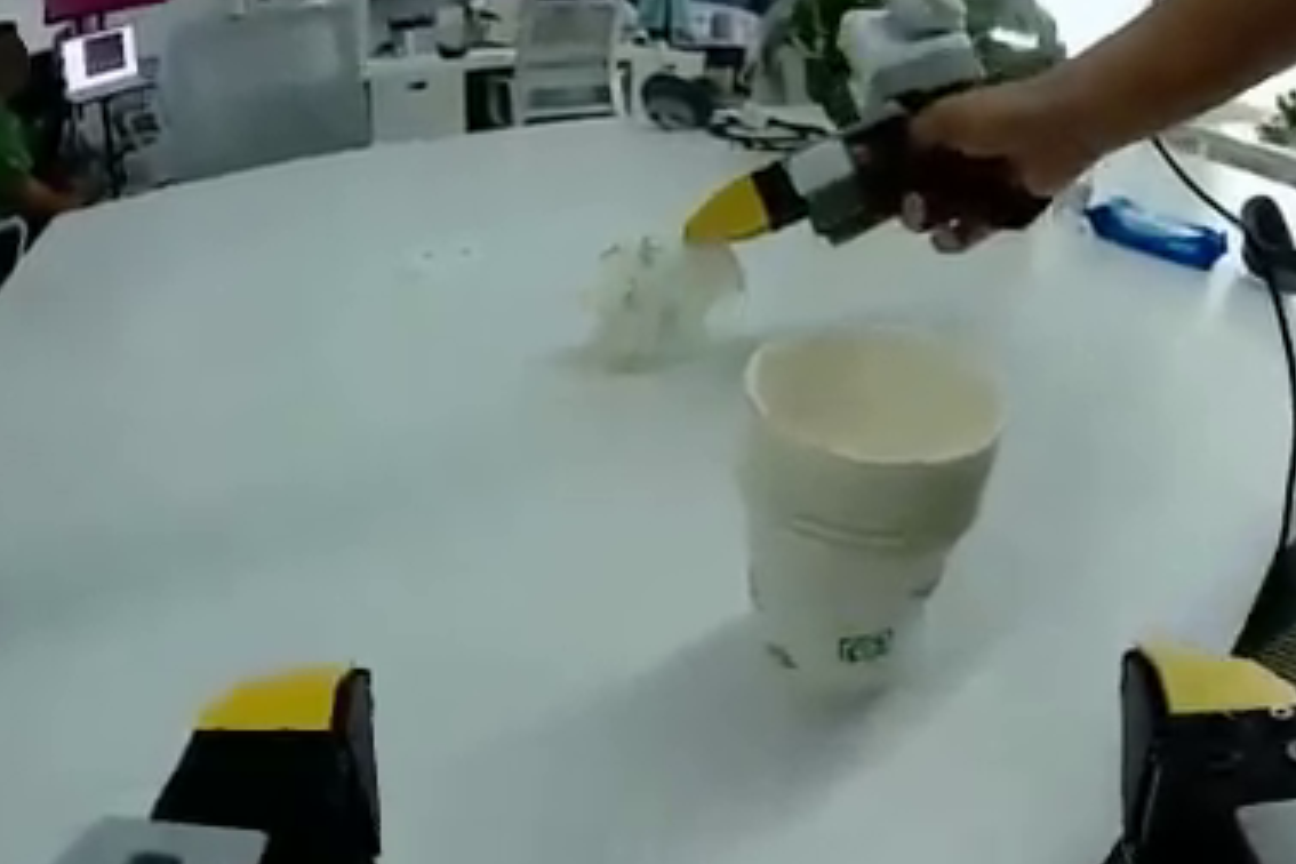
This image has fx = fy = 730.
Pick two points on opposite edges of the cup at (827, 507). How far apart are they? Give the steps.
Actual size ≈ 6.0 cm
Edge pixels: (746, 502), (972, 518)
Apparent size = √((972 - 746)² + (518 - 502)²) = 227 px
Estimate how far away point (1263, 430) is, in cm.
39.1
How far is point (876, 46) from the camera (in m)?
0.371
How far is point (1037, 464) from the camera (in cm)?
35.5
